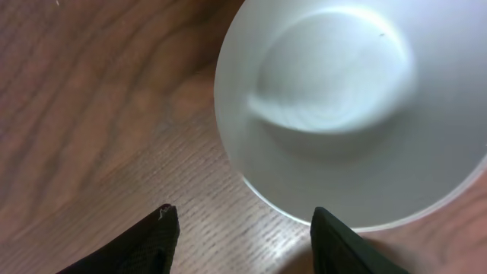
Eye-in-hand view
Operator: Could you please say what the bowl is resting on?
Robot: The bowl is resting on a brown surface with a wood grain.
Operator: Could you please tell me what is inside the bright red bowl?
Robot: The bowl is white, and it looks empty.
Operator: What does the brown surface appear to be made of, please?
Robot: It appears to be wood.
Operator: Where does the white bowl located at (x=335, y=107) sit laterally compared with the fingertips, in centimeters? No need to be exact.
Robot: right by 5
